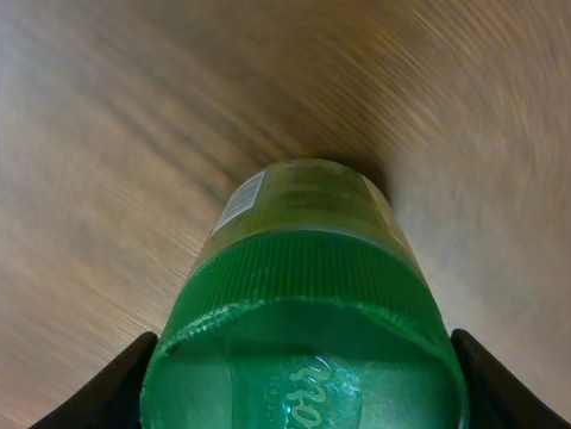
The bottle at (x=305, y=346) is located 1.4 in from the end effector's fingertips.
